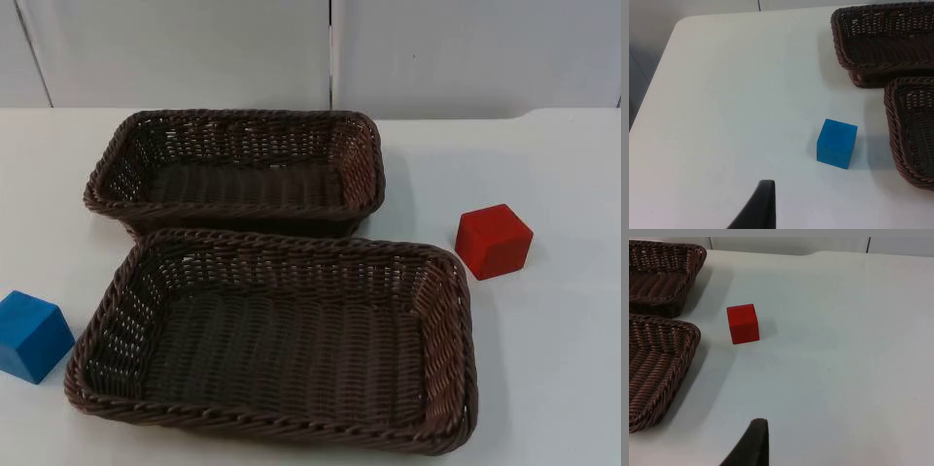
Question: What's farther from the viewpoint: the blue cube at x=837, y=143 or the point at x=784, y=40? Answer in a sentence.
Answer: Between the blue cube at x=837, y=143 and the point at x=784, y=40, the one lying at greater depth is the point at x=784, y=40.

Question: What's farther from the viewpoint: the point at x=687, y=34 or the point at x=762, y=80? Answer in a sentence.
Answer: Between the point at x=687, y=34 and the point at x=762, y=80, the one lying at greater depth is the point at x=687, y=34.

Question: What's farther from the viewpoint: the point at x=800, y=170 or the point at x=693, y=29? Answer in a sentence.
Answer: Between the point at x=800, y=170 and the point at x=693, y=29, the one lying at greater depth is the point at x=693, y=29.

Question: What's the distance to the point at x=696, y=122 from the camera position? Answer in a sentence.
Answer: In camera coordinates, the point at x=696, y=122 has a depth of 20.5 inches.

Question: How far off is the point at x=861, y=75 from whoever took this picture? Answer in a sentence.
Answer: The z-distance from the camera to the point at x=861, y=75 is 19.9 inches.

Question: Find the distance between the point at x=861, y=75 and the point at x=762, y=80. Answer in a sentence.
Answer: The straight-line distance between the point at x=861, y=75 and the point at x=762, y=80 is 7.5 inches.

Question: How far is the blue cube at x=837, y=143 to the point at x=693, y=29? Answer in a sentence.
Answer: The 3D distance between the blue cube at x=837, y=143 and the point at x=693, y=29 comes to 19.3 inches.

Question: Taking depth into account, what's the distance between the point at x=687, y=34 and the point at x=696, y=122? Answer in a sentence.
Answer: In the real scene, the point at x=687, y=34 and the point at x=696, y=122 are separated by 11.2 inches, point to point.

